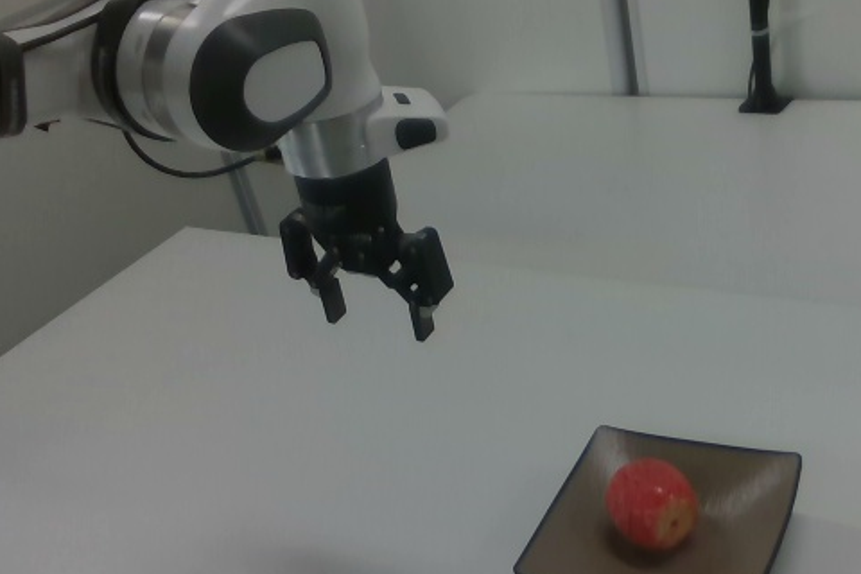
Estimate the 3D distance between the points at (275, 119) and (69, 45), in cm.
14.8
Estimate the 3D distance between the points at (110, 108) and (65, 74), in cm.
3.6
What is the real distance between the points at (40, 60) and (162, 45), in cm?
8.2
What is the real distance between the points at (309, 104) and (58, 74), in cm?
16.4
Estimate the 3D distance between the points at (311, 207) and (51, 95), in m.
0.20
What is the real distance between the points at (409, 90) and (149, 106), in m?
0.21
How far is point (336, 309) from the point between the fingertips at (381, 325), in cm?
4.5
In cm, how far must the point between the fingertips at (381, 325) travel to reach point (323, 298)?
5.5
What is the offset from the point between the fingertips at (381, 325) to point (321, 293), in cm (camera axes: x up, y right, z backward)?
2.8, -5.0, 0.8
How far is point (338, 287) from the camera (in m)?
0.96
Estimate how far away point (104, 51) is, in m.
0.73
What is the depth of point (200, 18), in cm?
69.9
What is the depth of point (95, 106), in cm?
75.0
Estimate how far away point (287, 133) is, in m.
0.80
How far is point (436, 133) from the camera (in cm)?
84.1
